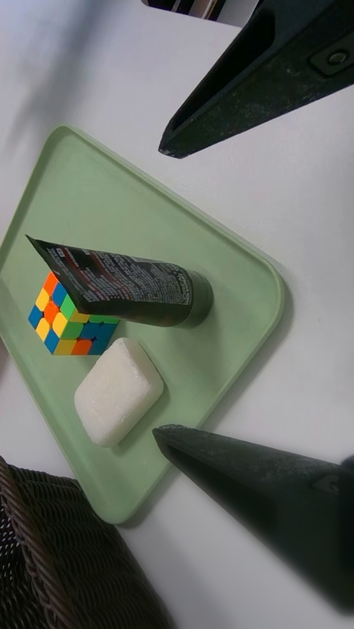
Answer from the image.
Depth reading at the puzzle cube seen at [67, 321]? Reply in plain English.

The range from the camera to the puzzle cube seen at [67, 321] is 0.305 meters.

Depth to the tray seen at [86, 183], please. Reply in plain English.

The tray seen at [86, 183] has a depth from the camera of 0.403 meters.

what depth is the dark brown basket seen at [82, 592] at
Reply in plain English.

From the viewpoint of this photo, the dark brown basket seen at [82, 592] is 0.237 meters away.

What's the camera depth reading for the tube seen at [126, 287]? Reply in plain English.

The tube seen at [126, 287] lies at roughly 0.216 meters from the camera.

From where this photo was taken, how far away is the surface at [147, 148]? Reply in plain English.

The distance between the camera and the surface at [147, 148] comes out to 0.351 meters.

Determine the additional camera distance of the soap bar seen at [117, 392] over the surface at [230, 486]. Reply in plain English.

The front-to-back separation from the surface at [230, 486] back to the soap bar seen at [117, 392] is 0.214 meters.

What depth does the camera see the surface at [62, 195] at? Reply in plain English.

From where the picture was taken, the surface at [62, 195] is about 0.429 meters away.

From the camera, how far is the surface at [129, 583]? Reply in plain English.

The distance between the camera and the surface at [129, 583] comes out to 0.280 meters.

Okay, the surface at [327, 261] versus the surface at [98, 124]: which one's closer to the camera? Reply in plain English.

Of the surface at [327, 261] and the surface at [98, 124], nearest the camera position is the surface at [327, 261].

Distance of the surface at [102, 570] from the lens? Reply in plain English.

The camera sees the surface at [102, 570] at a depth of 0.271 meters.

